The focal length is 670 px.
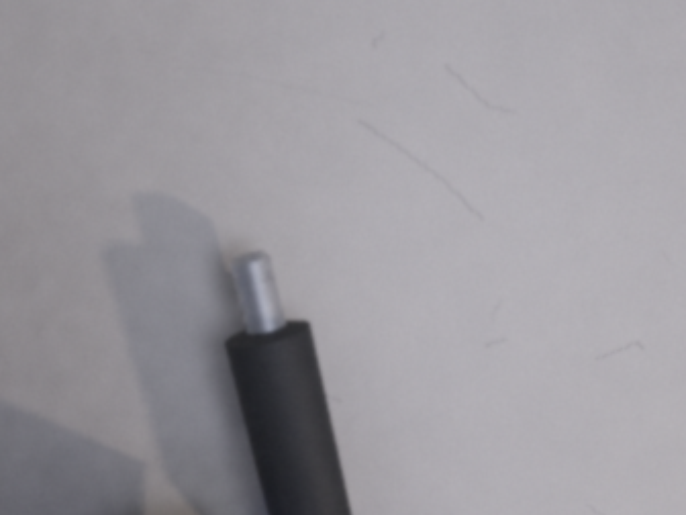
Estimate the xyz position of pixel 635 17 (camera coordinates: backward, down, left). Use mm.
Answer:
(-96, -31, -38)

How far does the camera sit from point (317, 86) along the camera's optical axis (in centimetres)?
9.3

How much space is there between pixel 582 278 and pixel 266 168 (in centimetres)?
4.8

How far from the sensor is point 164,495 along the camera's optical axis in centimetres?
9.9

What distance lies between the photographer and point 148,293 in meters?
0.095

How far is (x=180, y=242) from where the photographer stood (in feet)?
0.310

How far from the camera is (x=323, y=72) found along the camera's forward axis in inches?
3.67

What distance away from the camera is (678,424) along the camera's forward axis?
0.342ft

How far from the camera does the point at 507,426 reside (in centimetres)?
10.2

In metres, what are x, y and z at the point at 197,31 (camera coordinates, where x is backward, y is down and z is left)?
(-0.091, -0.029, 0.019)

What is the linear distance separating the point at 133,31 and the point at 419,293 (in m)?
0.052

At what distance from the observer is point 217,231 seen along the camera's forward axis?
0.095 metres
